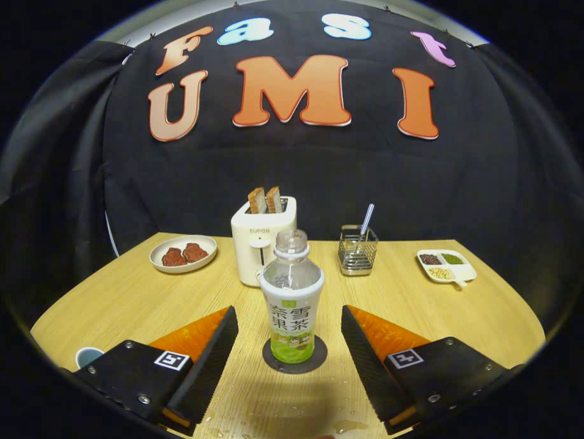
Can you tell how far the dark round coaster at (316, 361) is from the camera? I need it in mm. 221 mm, roughly.
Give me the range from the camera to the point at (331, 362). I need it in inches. That's 8.8 in.
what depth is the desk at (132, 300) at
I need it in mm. Looks like 336 mm.
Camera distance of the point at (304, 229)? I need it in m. Estimated at 0.667 m.
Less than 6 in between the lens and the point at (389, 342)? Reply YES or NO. YES
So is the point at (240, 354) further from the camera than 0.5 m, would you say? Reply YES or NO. NO
